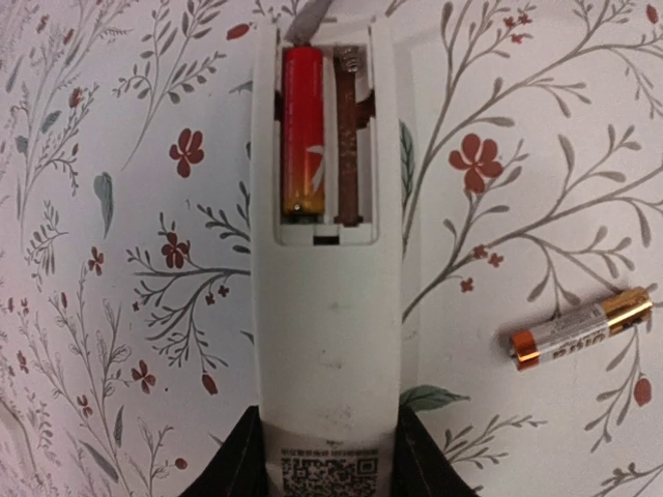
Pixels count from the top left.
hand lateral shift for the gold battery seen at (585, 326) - 6.6 cm to the right
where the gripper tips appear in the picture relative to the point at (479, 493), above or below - Above
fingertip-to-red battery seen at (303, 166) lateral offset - 0.6 cm to the left
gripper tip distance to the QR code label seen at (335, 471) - 1.7 cm
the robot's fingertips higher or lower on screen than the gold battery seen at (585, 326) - Lower
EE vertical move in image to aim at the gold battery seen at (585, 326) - Up
